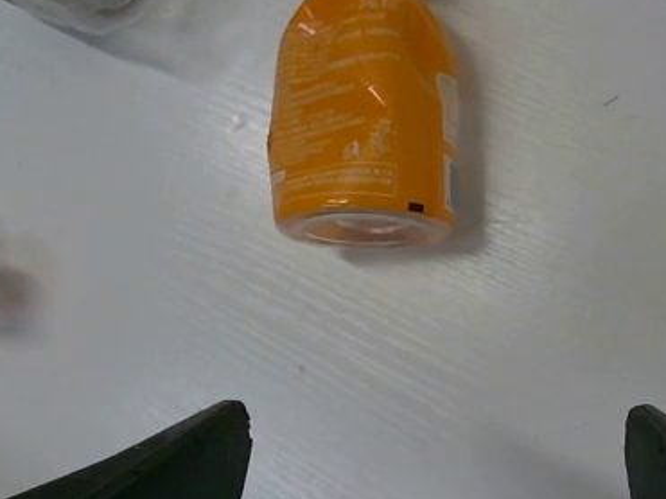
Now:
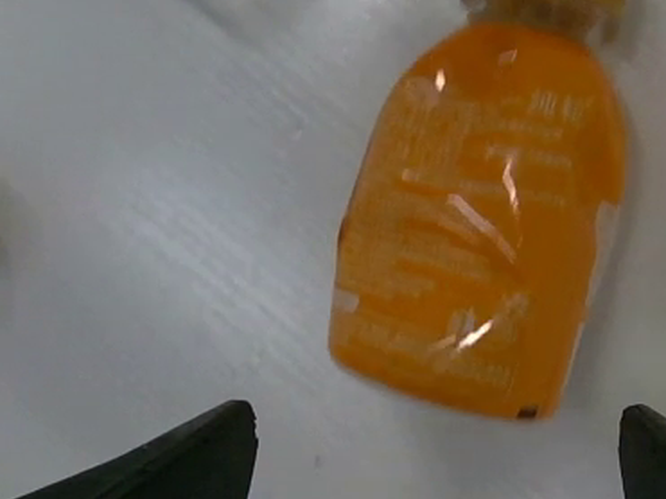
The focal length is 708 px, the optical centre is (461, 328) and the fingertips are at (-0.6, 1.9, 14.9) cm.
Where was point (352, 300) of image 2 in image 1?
[281, 174]
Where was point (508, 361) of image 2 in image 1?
[388, 165]
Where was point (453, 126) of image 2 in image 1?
[321, 44]
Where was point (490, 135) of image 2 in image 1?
[340, 30]
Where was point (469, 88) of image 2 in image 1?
[326, 19]
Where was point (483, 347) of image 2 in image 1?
[368, 157]
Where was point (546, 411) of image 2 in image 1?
[435, 212]
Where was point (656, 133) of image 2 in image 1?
[476, 42]
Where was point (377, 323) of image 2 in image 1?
[299, 177]
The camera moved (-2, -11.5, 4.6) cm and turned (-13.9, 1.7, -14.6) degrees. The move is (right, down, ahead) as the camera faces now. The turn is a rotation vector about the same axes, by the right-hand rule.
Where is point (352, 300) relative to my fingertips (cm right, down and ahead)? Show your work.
Match in image 1: (281, 174)
Lens distortion: small
Corrected for the turn = (281, 174) rotated by (13.9, -1.7, 14.6) degrees = (313, -70)
Disparity in y = -70 - 300 = -370 px
Pixels from centre = -70 - 328 = -398 px
Depth = (focal length * move down - pixels from centre * move ahead) / disparity = (708 * (-11.5) - (-398) * 4.6) / (-370) = (-8142 - (-1830.8)) / (-370) = -6311.2 / (-370) = 17.1 cm
Right of the camera = (x - centre x) * depth / focal length = (352 - 461) * 17.1 / 708 = -2.6 cm
Down from the camera = (y - centre y) * depth / focal length = (300 - 328) * 17.1 / 708 = -0.7 cm
Offset = (right, down, depth) - fingertips = (-2.6, -0.7, 17.1) - (-0.6, 1.9, 14.9) = (-2.0, -2.6, 2.2) cm
Would closing now pinch that exact spot? no
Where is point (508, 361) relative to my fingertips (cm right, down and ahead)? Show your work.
Match in image 1: (388, 165)
Lens distortion: small
Corrected for the turn = (388, 165) rotated by (13.9, -1.7, 14.6) degrees = (430, -47)
Disparity in y = -47 - 361 = -408 px
Pixels from centre = -47 - 328 = -375 px
Depth = (focal length * move down - pixels from centre * move ahead) / disparity = (708 * (-11.5) - (-375) * 4.6) / (-408) = (-8142 - (-1725)) / (-408) = -6417 / (-408) = 15.7 cm
Right of the camera = (x - centre x) * depth / focal length = (508 - 461) * 15.7 / 708 = 1.0 cm
Down from the camera = (y - centre y) * depth / focal length = (361 - 328) * 15.7 / 708 = 0.7 cm
Offset = (right, down, depth) - fingertips = (1.0, 0.7, 15.7) - (-0.6, 1.9, 14.9) = (1.6, -1.2, 0.8) cm
Would closing now pinch that exact spot? maybe
